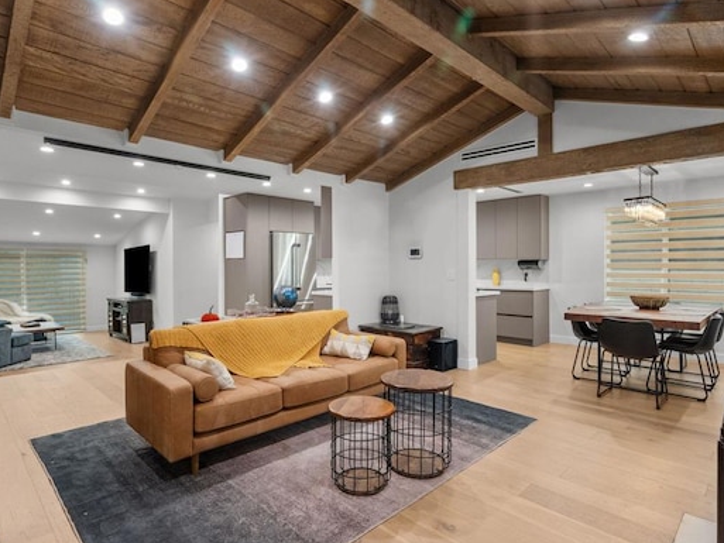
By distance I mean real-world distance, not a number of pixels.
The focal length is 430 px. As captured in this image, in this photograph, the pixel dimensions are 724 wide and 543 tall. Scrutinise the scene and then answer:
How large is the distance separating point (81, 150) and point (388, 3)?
10.1 ft

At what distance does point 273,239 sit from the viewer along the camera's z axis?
698 centimetres

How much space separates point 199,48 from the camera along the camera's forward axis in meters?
3.08

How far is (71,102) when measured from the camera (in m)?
3.37

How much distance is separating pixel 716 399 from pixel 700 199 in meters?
3.05

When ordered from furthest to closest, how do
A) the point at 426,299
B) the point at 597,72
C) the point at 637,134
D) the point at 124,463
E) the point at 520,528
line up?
the point at 426,299, the point at 637,134, the point at 597,72, the point at 124,463, the point at 520,528

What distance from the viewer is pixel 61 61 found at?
292cm

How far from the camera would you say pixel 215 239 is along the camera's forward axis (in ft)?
25.6

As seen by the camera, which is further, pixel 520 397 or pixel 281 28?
pixel 520 397

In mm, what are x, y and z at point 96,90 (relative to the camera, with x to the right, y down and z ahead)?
(-2099, -1429, 3315)

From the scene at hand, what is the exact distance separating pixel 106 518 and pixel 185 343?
1323 mm

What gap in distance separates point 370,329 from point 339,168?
85.1 inches

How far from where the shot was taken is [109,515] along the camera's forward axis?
2312 millimetres

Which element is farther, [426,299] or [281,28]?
[426,299]

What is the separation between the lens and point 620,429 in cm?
361

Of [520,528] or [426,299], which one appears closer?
[520,528]

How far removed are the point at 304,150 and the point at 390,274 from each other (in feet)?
7.61

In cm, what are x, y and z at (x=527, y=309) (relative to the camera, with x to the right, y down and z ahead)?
(266, 61, 712)

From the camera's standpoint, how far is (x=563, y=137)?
15.4 ft

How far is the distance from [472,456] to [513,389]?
1825 mm

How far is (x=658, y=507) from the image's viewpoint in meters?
2.50

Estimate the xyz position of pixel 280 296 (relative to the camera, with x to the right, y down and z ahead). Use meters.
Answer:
(-0.89, 0.27, 4.64)

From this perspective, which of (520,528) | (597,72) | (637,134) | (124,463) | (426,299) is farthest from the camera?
(426,299)
